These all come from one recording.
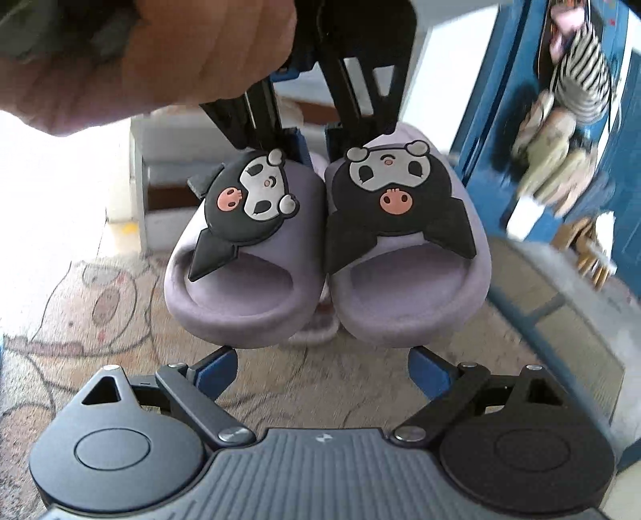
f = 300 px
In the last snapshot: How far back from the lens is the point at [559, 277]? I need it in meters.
1.084

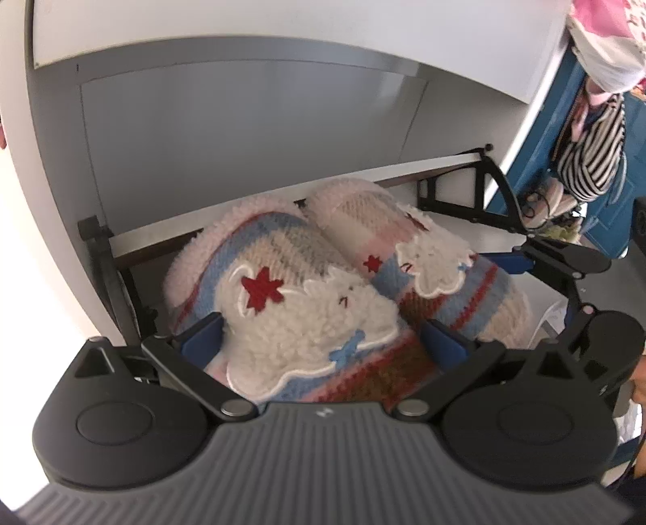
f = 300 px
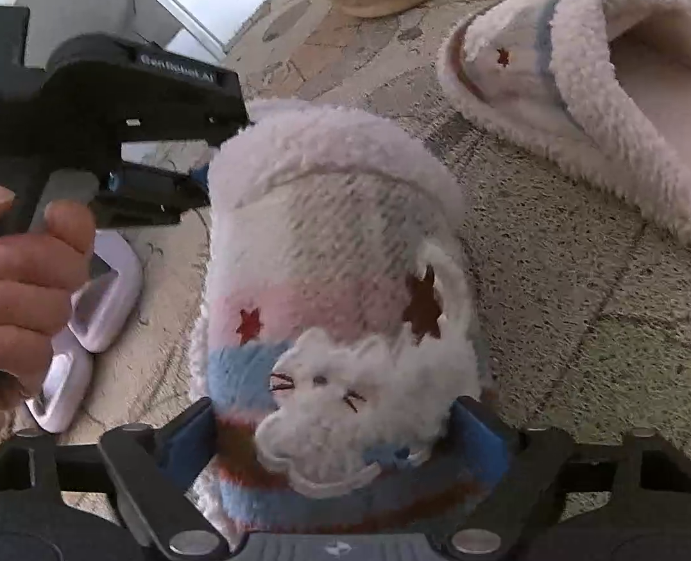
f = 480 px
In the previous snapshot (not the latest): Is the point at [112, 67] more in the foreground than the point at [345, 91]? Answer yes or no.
yes

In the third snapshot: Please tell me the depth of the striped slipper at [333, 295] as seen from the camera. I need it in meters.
0.135

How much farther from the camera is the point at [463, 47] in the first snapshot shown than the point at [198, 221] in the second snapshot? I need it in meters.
0.323

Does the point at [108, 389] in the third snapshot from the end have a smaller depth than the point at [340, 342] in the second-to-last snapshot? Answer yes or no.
yes

